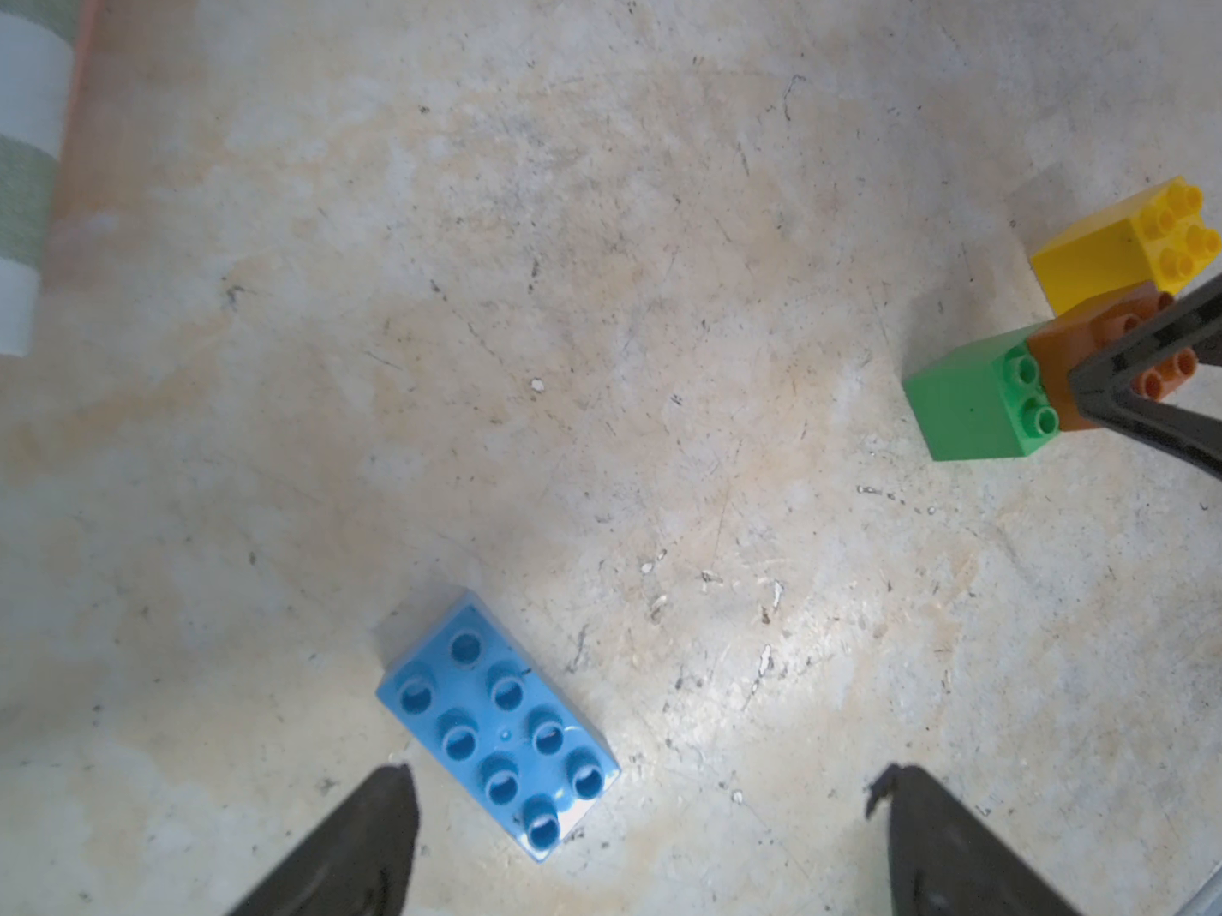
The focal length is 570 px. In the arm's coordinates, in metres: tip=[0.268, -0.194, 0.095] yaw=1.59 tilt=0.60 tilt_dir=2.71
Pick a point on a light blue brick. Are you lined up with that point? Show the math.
Light blue brick: pixel (498, 731)
Where the gripper would land if it went straight down: (551, 649)
Gap right in the image ≈ -0.016 m
Gap up in the image ≈ -0.016 m
Image right, in the arm's axes = (cos(yaw), sin(yaw)) = (cos(1.59), sin(1.59)) = (-0.019, 1.000)
Image up, in the arm's axes = (-sin(yaw), cos(yaw)) = (-1.000, -0.019)
Move = gap right × image right + gap up × image up = -0.016 × (-0.019, 1.000) + (-0.016) × (-1.000, -0.019) = (0.016, -0.016) m
New position = tip + move = (0.268, -0.194) + (0.016, -0.016) = (0.284, -0.210) m
Length of the move = √(0.016² + (-0.016)²) = 0.023 m
Lined up (within 0.02 m)? 0.023 ≥ 0.02, so no
